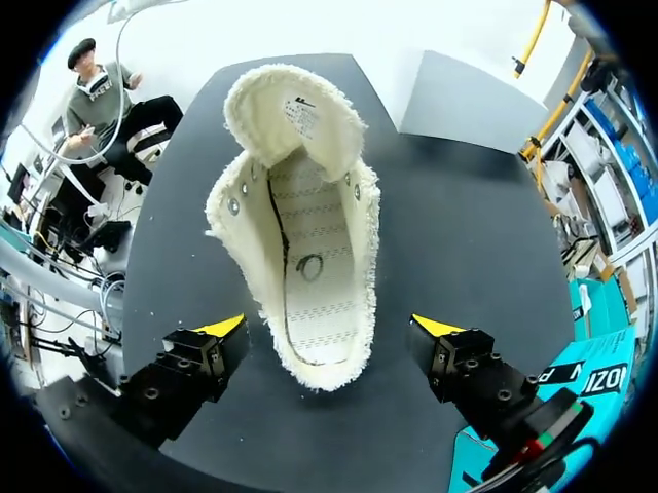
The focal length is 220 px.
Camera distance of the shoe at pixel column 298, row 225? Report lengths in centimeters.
20.0 centimeters
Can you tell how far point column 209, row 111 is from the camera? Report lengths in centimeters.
29.4 centimeters
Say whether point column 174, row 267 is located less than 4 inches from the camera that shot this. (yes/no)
No
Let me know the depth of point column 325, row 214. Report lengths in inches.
8.1 inches
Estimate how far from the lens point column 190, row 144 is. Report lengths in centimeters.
25.8 centimeters
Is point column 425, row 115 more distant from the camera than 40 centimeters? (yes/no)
No
